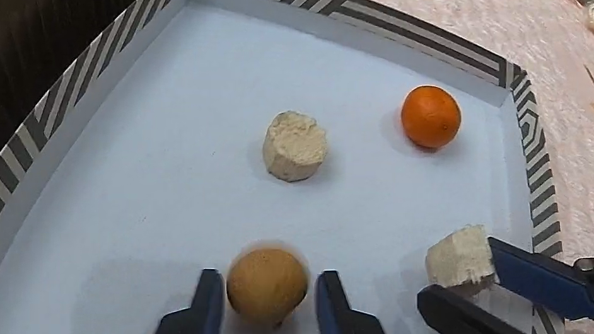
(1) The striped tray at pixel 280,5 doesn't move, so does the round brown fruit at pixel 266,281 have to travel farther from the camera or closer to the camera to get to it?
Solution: farther
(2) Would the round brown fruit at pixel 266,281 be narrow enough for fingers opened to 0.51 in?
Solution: no
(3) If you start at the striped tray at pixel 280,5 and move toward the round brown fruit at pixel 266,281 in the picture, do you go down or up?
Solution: down
